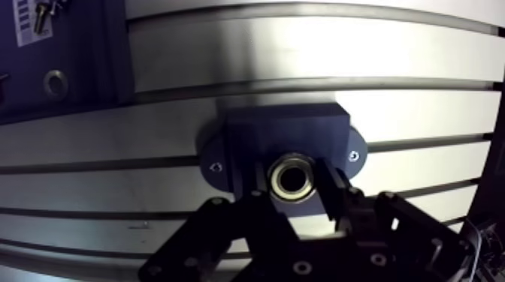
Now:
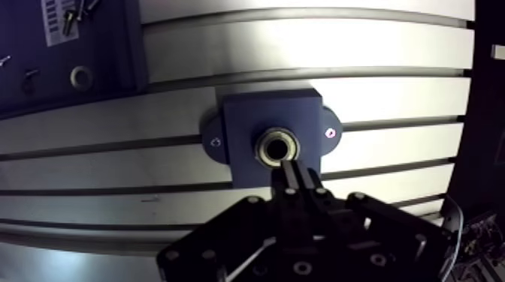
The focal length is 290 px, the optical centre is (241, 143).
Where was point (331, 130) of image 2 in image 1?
[354, 153]
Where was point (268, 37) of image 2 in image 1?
[282, 38]
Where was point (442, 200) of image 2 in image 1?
[461, 224]
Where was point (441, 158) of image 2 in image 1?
[464, 180]
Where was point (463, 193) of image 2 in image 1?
hidden
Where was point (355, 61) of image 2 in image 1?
[383, 71]
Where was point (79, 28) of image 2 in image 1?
[53, 25]
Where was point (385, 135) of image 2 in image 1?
[410, 156]
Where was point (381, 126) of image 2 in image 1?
[406, 146]
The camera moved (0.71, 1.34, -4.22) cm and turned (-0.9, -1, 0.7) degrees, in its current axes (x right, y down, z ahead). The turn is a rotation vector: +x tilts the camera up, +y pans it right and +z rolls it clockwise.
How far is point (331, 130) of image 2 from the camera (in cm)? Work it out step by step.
Match in image 1: (354, 153)
Lens distortion: too large to triangulate
Depth by eye ≈ 23.5 cm
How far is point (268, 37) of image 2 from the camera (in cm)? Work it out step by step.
Match in image 1: (282, 38)
Lens distortion: too large to triangulate
Depth by eye ≈ 21.2 cm
